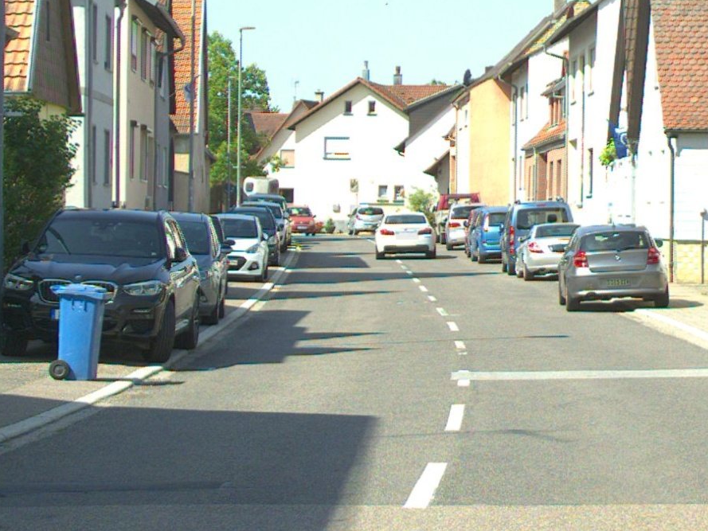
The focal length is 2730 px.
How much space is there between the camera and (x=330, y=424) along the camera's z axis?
22098mm

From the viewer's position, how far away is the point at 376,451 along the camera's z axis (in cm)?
1933

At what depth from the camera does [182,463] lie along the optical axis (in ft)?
59.3

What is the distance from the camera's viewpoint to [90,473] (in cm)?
1732

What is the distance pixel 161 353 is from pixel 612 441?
12664mm

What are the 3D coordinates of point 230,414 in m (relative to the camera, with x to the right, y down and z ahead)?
(-1.04, 1.25, 23.11)

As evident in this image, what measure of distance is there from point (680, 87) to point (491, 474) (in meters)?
46.0

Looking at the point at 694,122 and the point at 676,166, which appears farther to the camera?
the point at 676,166

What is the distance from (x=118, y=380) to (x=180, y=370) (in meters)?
2.23

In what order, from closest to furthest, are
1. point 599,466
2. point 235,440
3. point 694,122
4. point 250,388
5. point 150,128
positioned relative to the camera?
point 599,466 < point 235,440 < point 250,388 < point 694,122 < point 150,128

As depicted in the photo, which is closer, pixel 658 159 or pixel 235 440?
pixel 235 440

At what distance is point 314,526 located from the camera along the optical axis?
46.1 ft

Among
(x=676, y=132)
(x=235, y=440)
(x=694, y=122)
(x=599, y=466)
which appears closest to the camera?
(x=599, y=466)

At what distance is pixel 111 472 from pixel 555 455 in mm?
3376

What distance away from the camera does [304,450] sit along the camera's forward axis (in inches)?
762

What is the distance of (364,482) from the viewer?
1670 cm

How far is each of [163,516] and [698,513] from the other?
2.93 meters

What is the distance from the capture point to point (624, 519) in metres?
14.5

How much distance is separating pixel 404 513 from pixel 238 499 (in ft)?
3.85

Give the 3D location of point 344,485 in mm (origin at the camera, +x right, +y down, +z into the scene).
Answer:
(-55, 1325, 16581)

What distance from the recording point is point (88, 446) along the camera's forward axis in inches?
773

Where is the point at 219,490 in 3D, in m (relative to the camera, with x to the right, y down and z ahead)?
(-0.78, 1.31, 16.03)

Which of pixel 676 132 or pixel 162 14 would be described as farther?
pixel 162 14
